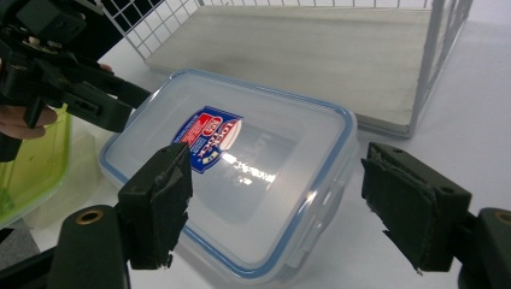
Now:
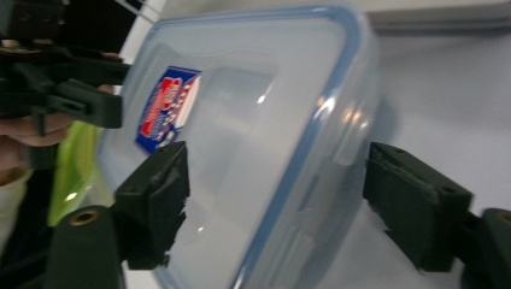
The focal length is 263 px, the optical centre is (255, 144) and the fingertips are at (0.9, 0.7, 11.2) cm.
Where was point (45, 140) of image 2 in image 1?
[27, 133]
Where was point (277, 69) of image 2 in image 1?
[305, 130]
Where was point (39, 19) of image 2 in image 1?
[66, 28]
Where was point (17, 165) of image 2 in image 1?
out of view
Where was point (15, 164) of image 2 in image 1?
out of view
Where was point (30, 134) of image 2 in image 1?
[14, 123]
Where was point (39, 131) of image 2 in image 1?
[30, 123]
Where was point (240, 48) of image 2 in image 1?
[271, 110]
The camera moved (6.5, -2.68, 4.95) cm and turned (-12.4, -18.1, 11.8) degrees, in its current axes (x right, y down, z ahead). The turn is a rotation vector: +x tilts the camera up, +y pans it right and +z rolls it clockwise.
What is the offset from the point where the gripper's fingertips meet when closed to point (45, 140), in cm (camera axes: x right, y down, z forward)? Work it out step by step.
Same point in image 1: (27, 133)
Lens distortion: small
With the camera's turn undone = (27, 133) rotated by (12.4, 18.1, -11.8) degrees = (139, 114)
Shift in x = 139 - 45 = 94 px
Pixels from centre = 139 - 255 = -116 px
Depth = (focal length · move right - pixels from centre · move ahead) / shift = (263 · 6.5 - (-116) · 4.95) / 94 = (1709.5 - (-574.2)) / 94 = 2283.7 / 94 = 24.3 cm
Right of the camera ≈ -19.6 cm
Down from the camera ≈ -0.4 cm
From the fingertips = (right, down, depth) - fingertips = (-19.6, -0.4, 24.3) - (0.9, 0.7, 11.2) = (-20.5, -1.1, 13.1) cm
Between the fingers? no
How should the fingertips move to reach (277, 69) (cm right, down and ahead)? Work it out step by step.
Same point in image 1: (305, 130)
Lens distortion: small
With the camera's turn undone = (305, 130) rotated by (12.4, 18.1, -11.8) degrees = (393, 44)
Shift in x = 393 - 277 = 116 px
Pixels from centre = 393 - 255 = 138 px
Depth = (focal length · move right - pixels from centre · move ahead) / shift = (263 · 6.5 - 138 · 4.95) / 116 = (1709.5 - 683.1) / 116 = 1026.4 / 116 = 8.8 cm
Right of the camera = (x - centre x) · depth / focal length = (277 - 255) · 8.8 / 263 = 0.7 cm
Down from the camera = (y - centre y) · depth / focal length = (69 - 144) · 8.8 / 263 = -2.5 cm
From the fingertips = (right, down, depth) - fingertips = (0.7, -2.5, 8.8) - (0.9, 0.7, 11.2) = (-0.2, -3.2, -2.4) cm
Between the fingers? no
